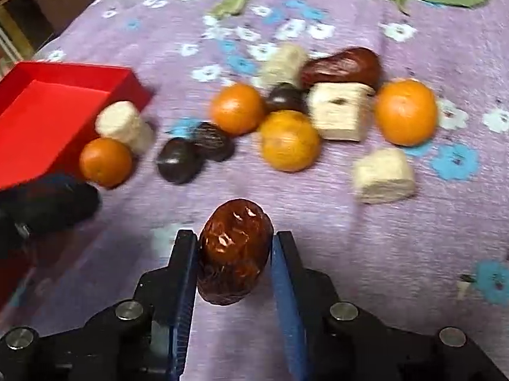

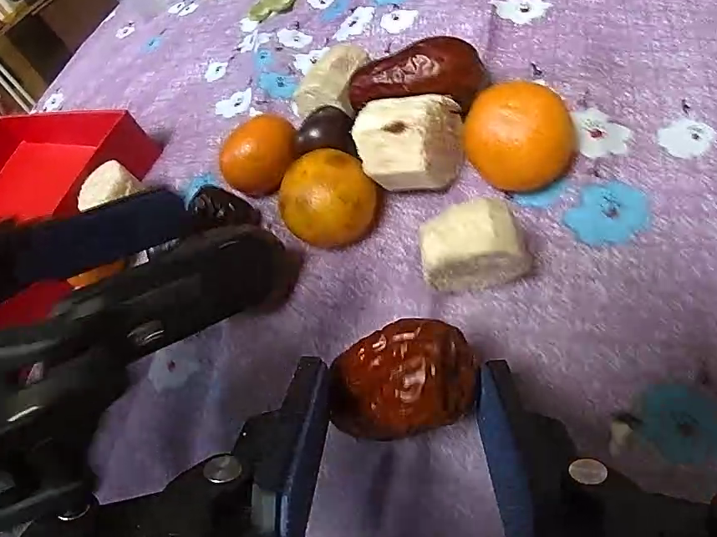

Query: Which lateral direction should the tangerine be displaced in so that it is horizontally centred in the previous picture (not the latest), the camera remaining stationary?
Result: Left
